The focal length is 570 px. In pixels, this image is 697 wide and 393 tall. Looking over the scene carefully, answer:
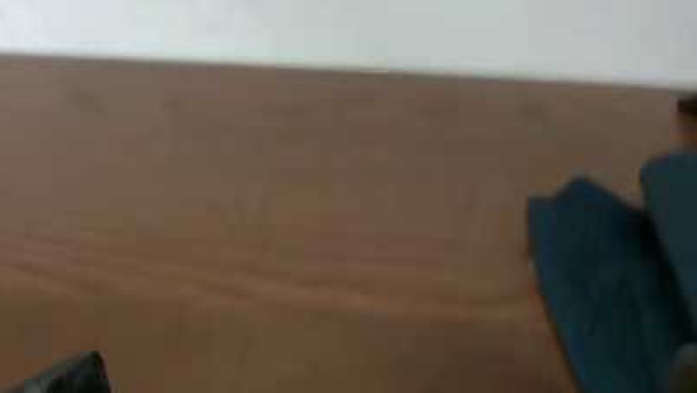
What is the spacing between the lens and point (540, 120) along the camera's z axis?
492mm

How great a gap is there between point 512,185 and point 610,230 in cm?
10.4

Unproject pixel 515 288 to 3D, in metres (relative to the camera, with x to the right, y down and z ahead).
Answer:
(0.098, 0.054, 0.327)

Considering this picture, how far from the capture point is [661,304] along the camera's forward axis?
267mm

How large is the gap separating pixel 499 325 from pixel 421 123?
9.08 inches

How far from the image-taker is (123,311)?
12.65 inches

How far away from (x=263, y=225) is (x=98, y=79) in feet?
1.01

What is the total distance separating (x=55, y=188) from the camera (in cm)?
42.2

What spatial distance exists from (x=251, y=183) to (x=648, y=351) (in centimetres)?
28.0

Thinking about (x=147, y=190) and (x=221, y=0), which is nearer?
(x=147, y=190)

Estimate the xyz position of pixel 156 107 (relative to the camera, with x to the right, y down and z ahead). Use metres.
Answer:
(-0.173, -0.081, 0.526)

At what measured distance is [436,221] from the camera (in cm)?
37.8

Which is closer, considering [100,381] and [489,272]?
[100,381]

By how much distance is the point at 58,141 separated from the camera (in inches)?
18.79

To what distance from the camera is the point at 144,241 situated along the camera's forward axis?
37.1 cm

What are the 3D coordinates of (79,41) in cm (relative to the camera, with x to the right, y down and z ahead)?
(-28.5, -16.5, 61.7)

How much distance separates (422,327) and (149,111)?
338 mm

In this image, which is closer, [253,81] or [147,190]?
[147,190]

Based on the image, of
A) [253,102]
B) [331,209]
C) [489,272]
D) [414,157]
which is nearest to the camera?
[489,272]

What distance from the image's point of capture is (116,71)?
596mm

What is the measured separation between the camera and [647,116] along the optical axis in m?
0.49

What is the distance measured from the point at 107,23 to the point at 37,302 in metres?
0.37

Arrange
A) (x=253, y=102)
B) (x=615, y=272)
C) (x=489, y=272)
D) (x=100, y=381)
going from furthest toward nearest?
(x=253, y=102) → (x=489, y=272) → (x=615, y=272) → (x=100, y=381)
